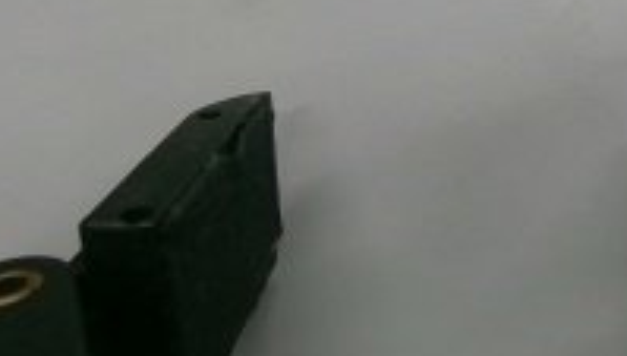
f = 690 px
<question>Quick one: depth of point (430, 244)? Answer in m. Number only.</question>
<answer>0.11</answer>
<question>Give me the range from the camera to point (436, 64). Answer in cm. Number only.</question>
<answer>13</answer>
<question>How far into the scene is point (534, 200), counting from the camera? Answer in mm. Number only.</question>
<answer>112</answer>
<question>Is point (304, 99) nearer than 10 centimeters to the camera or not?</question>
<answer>Nope.</answer>
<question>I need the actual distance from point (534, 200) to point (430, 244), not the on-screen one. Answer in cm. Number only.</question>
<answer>2</answer>
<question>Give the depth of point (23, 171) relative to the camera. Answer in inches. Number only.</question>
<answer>5</answer>
